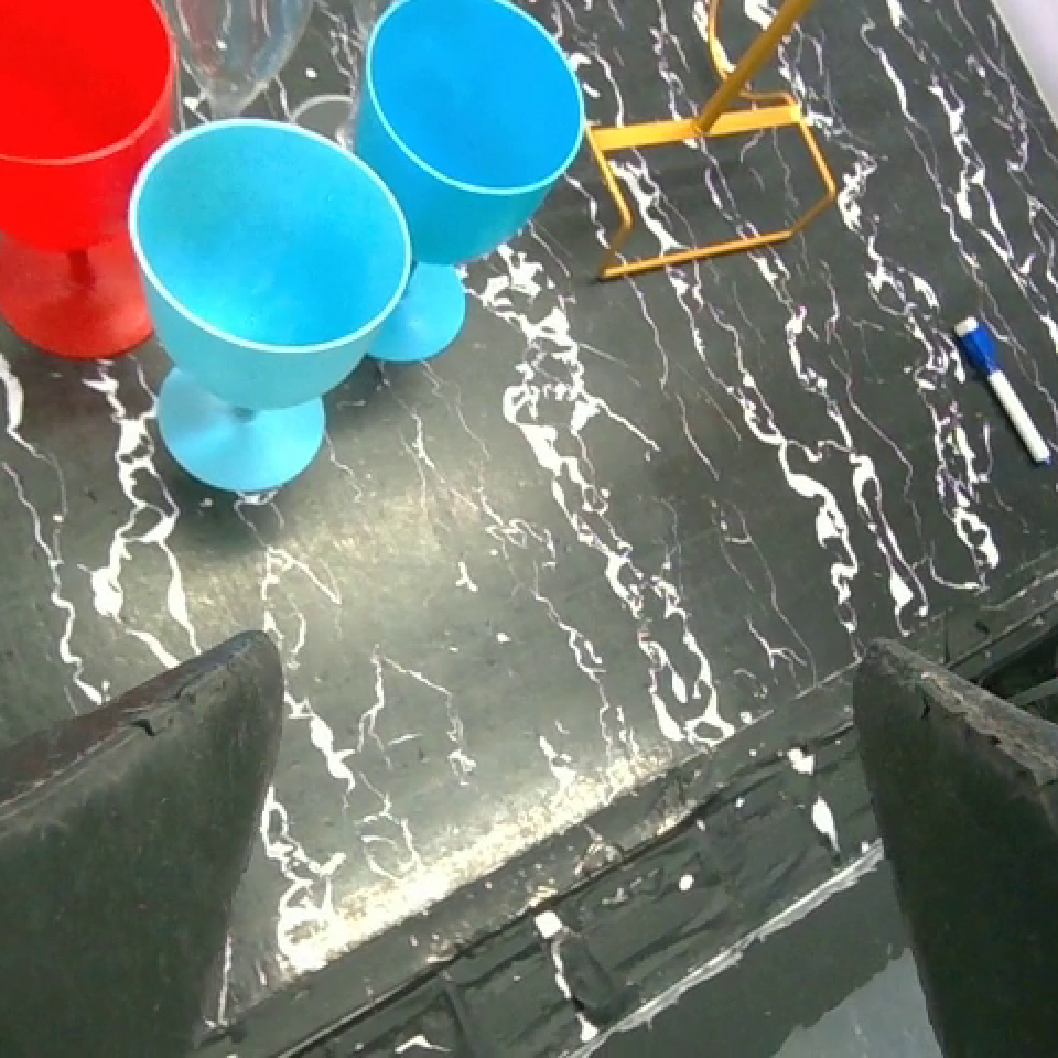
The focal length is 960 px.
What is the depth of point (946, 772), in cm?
11.0
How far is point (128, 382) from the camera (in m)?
0.43
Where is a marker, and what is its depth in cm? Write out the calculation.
Pixel: (977, 340)
Edge pixels: (963, 322), (1051, 458)
Size in pixels = sqrt((1051 - 963)**2 + (458 - 322)**2) = 162 px
Physical size ~ 11.0 cm
Distance from the camera = focal length * physical size / size in pixels = 960 * 11.0 / 162 = 65.2 cm
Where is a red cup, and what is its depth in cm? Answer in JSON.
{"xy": [29, 82], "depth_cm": 33.6}
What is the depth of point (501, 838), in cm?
45.0
